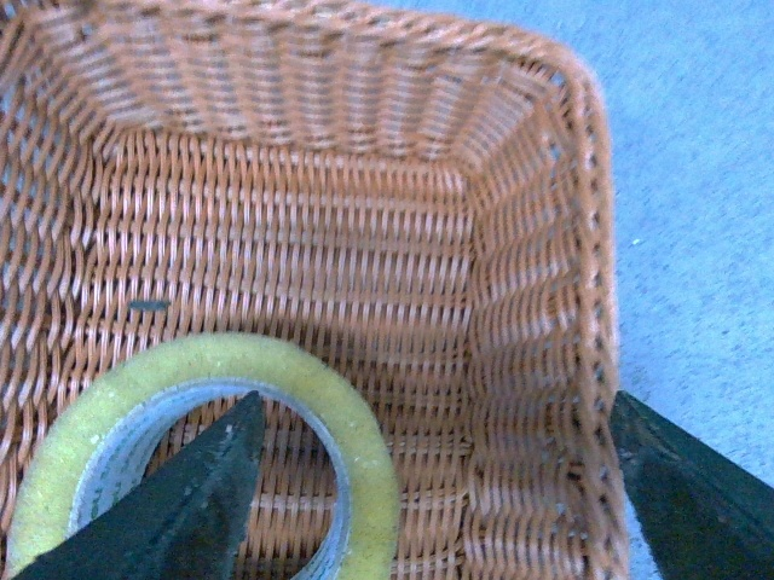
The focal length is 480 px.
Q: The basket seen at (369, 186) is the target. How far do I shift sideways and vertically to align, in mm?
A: Left 17 millimetres, up 0 millimetres
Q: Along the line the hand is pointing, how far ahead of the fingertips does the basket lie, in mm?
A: About 148 millimetres
